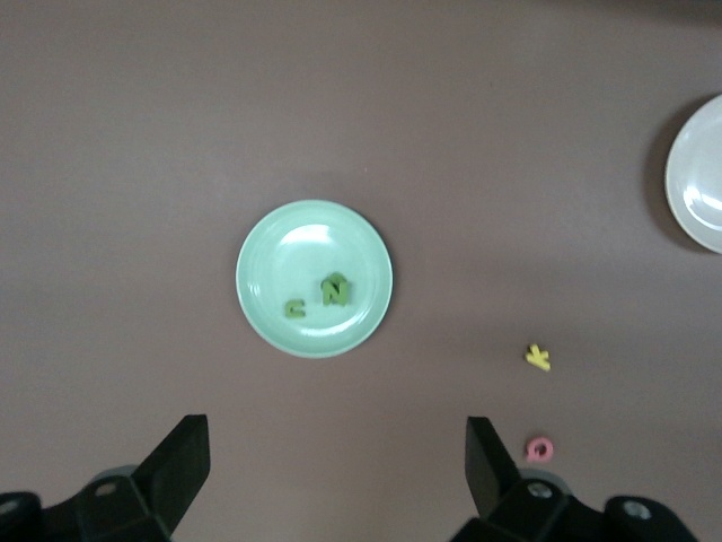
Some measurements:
How far back from the lens is the plate at pixel (311,242)?
[A] 920 mm
[B] 569 mm
B
For the hand to aim right at the plate at pixel (311,242), up or down according to its camera?
[A] down
[B] up
B
Do I correct left or right to get aligned with the plate at pixel (311,242)?
[A] right
[B] left
B
